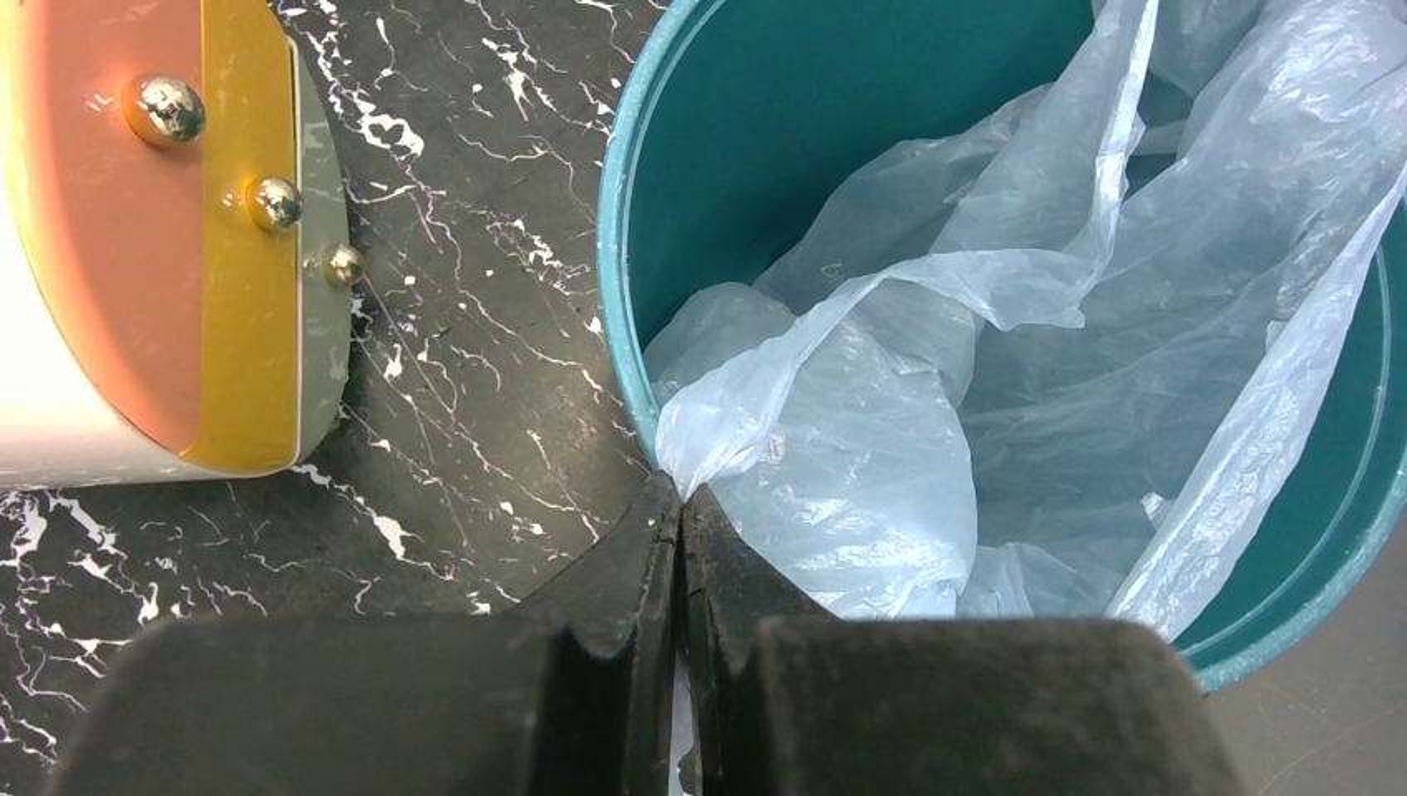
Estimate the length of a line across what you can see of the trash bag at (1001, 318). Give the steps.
True span: about 26.4 cm
Edge pixels: (676, 318), (1349, 318)
Span in the image = 1349 - 676 = 673 px
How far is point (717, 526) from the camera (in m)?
0.112
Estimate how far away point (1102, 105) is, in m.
0.228
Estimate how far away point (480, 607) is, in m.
0.424
